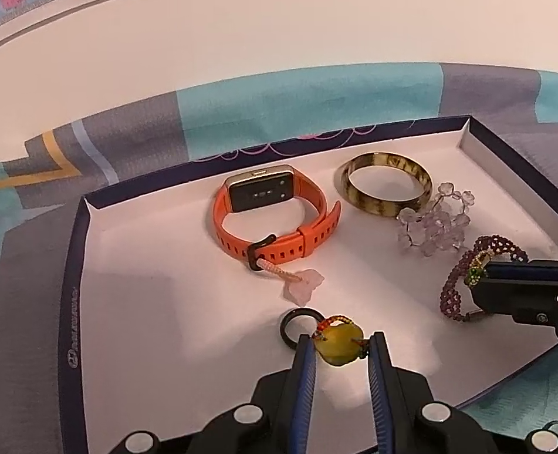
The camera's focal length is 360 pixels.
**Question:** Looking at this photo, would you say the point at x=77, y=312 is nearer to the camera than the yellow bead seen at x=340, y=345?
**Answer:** No.

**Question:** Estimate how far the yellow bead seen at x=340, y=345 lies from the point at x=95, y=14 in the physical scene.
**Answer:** 28.4 cm.

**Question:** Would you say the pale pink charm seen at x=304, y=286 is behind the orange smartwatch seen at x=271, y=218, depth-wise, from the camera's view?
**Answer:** No.

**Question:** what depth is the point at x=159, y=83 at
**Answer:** 27.4 cm.

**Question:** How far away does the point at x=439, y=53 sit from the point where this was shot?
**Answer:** 31.8 cm.

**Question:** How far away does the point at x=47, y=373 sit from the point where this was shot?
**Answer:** 15.4 cm.

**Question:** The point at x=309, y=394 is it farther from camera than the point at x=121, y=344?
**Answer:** No.

